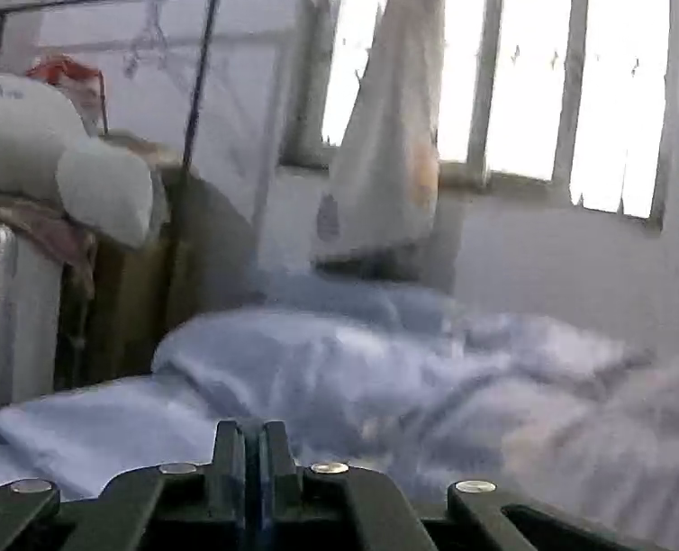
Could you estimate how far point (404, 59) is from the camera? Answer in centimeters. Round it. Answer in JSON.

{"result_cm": 137}

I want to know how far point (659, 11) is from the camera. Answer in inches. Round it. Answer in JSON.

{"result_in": 52}

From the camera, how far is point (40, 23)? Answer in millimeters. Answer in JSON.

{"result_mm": 2097}

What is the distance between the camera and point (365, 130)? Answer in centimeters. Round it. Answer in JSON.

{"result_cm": 141}

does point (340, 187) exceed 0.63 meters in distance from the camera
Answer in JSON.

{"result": true}

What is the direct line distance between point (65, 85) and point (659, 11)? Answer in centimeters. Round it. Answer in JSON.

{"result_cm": 166}

